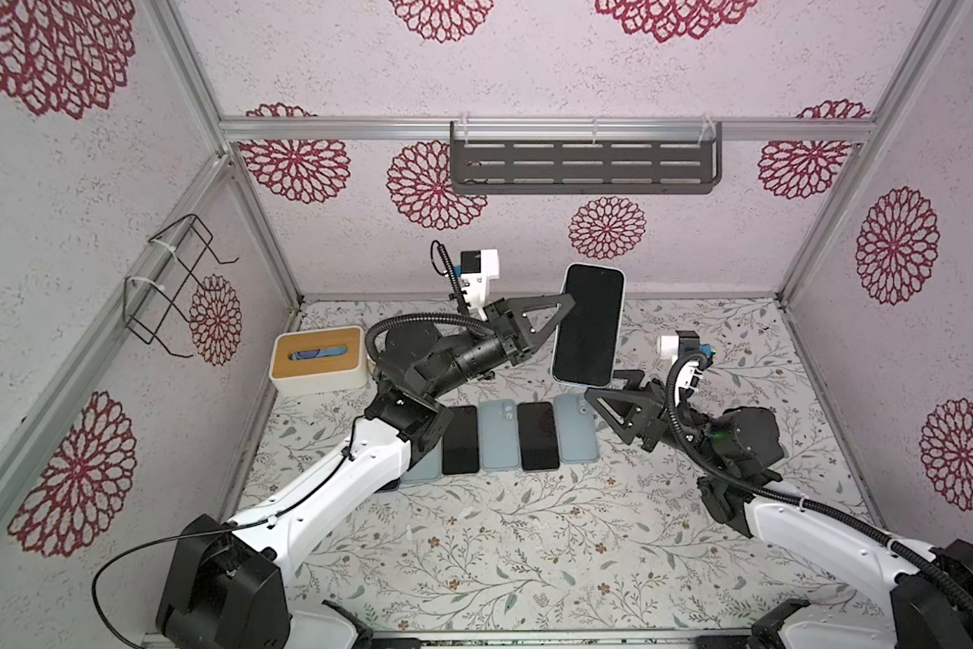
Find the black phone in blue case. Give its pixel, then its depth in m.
(539, 445), 0.979 m
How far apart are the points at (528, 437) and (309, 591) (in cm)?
44.5
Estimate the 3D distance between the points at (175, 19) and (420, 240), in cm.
54.2
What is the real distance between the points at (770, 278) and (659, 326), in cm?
31.1
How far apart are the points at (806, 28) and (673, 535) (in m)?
0.856
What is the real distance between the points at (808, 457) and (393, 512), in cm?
77.1
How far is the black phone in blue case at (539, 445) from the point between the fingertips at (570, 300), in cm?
42.4
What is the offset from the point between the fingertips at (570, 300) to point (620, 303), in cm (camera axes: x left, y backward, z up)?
-5.9, 0.4, -0.4
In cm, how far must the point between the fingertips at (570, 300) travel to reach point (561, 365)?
8.0
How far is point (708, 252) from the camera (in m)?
1.192
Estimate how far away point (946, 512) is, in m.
0.838
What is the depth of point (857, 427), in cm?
104.9
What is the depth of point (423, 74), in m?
0.879
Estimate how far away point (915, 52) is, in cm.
84.0
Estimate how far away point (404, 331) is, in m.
0.544
